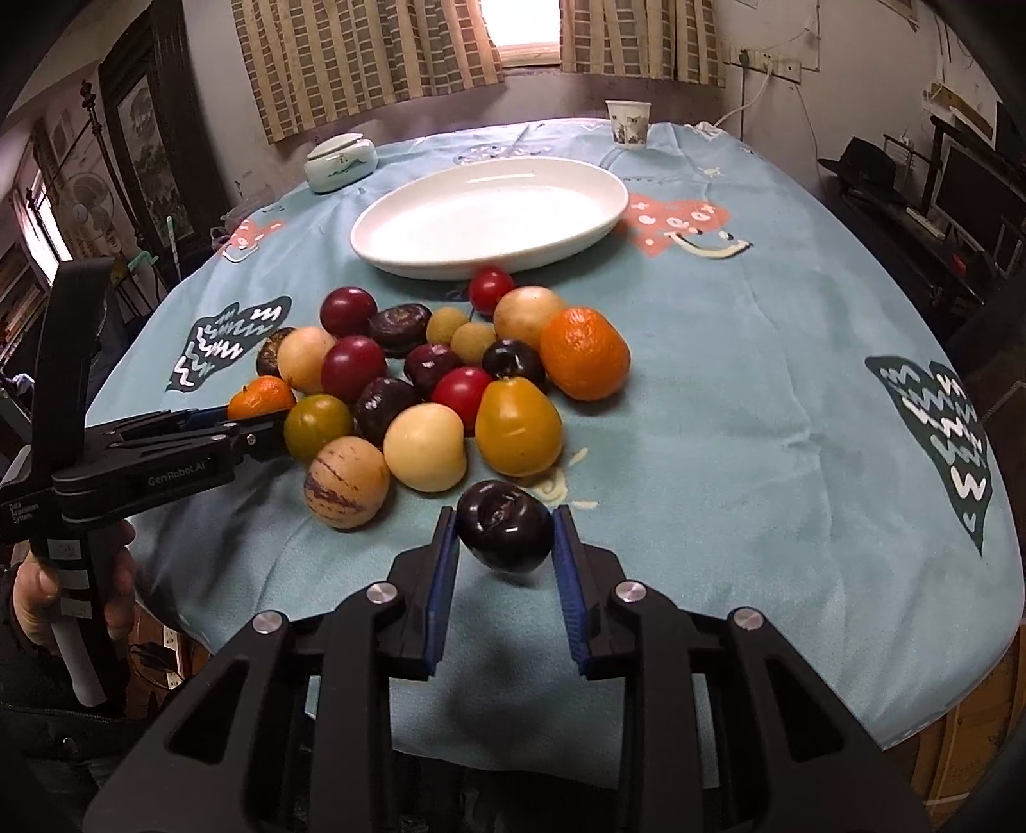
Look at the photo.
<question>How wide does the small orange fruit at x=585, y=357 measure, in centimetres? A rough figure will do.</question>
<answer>4 cm.</answer>
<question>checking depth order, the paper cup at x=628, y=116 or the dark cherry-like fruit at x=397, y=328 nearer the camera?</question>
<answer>The dark cherry-like fruit.</answer>
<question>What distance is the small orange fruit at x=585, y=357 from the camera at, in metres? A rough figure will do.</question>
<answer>0.18 m.</answer>
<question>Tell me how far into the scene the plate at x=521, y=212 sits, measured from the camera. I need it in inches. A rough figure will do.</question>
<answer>14 in.</answer>
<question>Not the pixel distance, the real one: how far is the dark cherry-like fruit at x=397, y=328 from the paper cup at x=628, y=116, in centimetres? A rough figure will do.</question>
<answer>53 cm.</answer>
